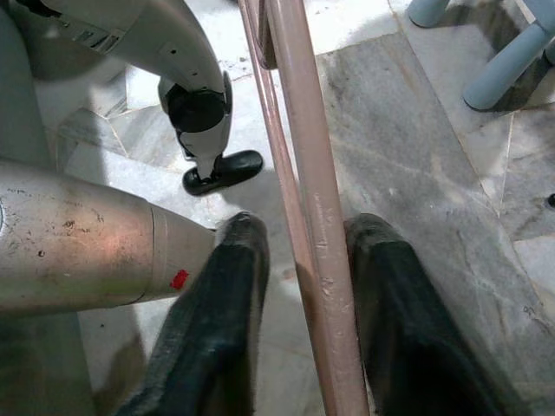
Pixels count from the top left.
Quick one: how much further out is the spot at pixel (x=535, y=51) than the spot at pixel (x=197, y=34)? Use centimeters.
Answer: 29.1 cm
How far into the scene is the spot at pixel (x=76, y=220), counting from the camera? Use centimeters.
Answer: 21.3 cm
Which one is less deep in the scene, the spot at pixel (x=540, y=370) or the spot at pixel (x=22, y=272)?
Answer: the spot at pixel (x=22, y=272)
between the spot at pixel (x=168, y=38) and the spot at pixel (x=432, y=243) which is further from camera
Answer: the spot at pixel (x=432, y=243)
Compute the norm of the vector from the spot at pixel (x=432, y=243) to the spot at pixel (x=535, y=51). Use centimeters.
Answer: 42.7 cm
